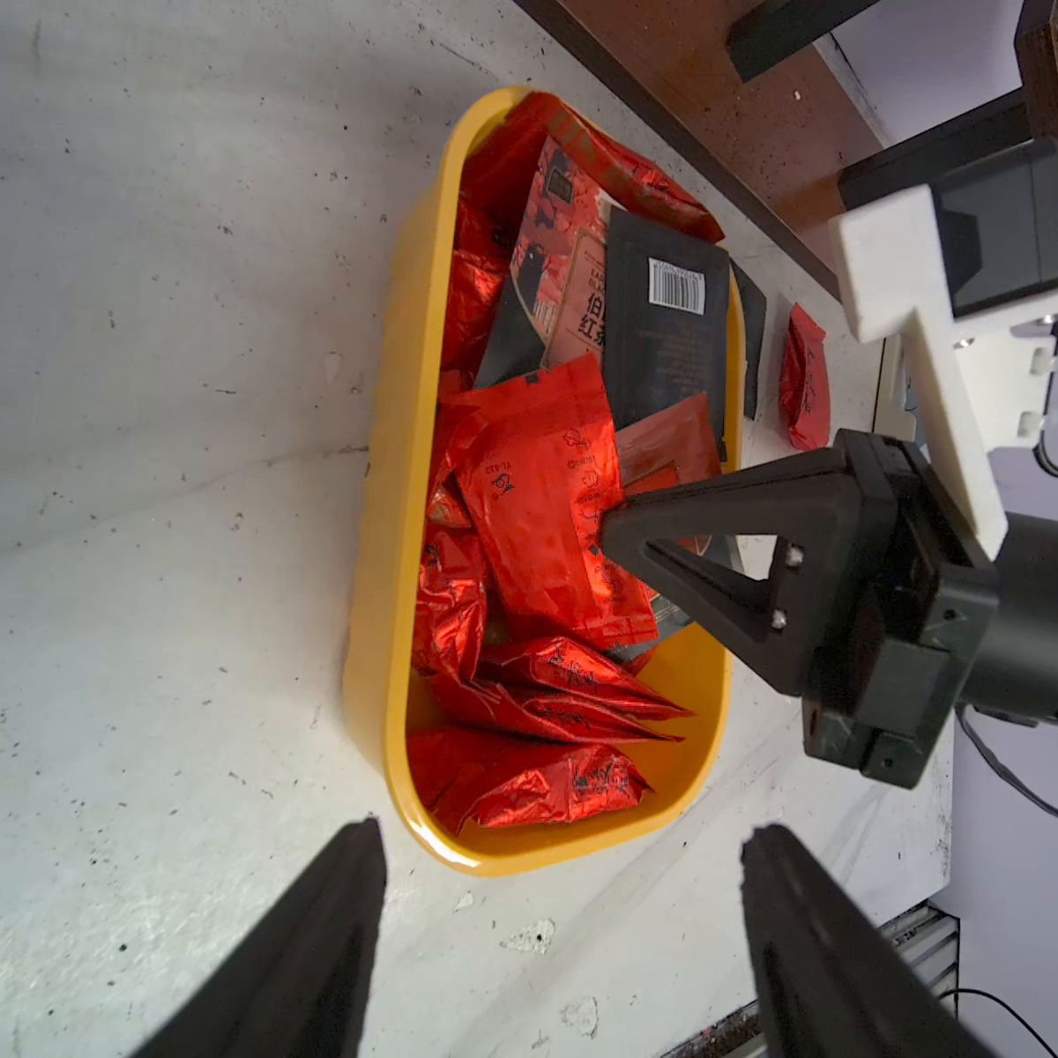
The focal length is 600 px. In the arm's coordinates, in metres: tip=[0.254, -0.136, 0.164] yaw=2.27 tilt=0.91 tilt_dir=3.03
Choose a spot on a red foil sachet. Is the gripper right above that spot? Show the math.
Red foil sachet: pixel (501, 780)
Where the gripper would land: (279, 716)
Gap right in the image ≈ 0.050 m
Gap up in the image ≈ -0.017 m
Image right, in the arm's axes = (cos(yaw), sin(yaw)) = (cos(2.27), sin(2.27)) = (-0.644, 0.765)
Image up, in the arm's axes = (-sin(yaw), cos(yaw)) = (-0.765, -0.644)
Move = gap right · image right + gap up · image up = 0.050 · (-0.644, 0.765) + (-0.017) · (-0.765, -0.644) = (-0.019, 0.049) m
Target = tip + move = (0.254, -0.136) + (-0.019, 0.049) = (0.235, -0.087) m
Length of the move = √((-0.019)² + 0.049²) = 0.053 m
Lined up (within 0.02 m)? 0.053 ≥ 0.02, so no
